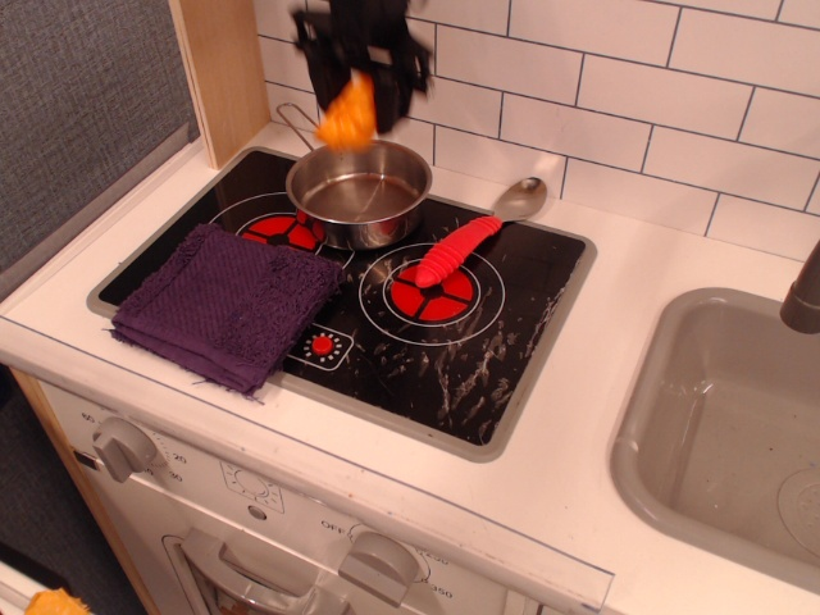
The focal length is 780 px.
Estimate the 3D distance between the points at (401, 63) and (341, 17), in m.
0.044
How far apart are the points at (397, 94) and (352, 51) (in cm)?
4.2
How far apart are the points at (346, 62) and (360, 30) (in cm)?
3.6
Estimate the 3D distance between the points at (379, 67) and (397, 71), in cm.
1.5
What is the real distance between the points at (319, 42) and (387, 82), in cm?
5.7
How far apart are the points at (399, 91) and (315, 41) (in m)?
0.064
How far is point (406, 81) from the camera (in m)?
0.476
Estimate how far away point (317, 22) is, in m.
0.481
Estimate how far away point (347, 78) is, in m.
0.527
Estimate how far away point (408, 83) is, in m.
0.477
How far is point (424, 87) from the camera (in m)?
0.475
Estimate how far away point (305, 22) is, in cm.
48.5
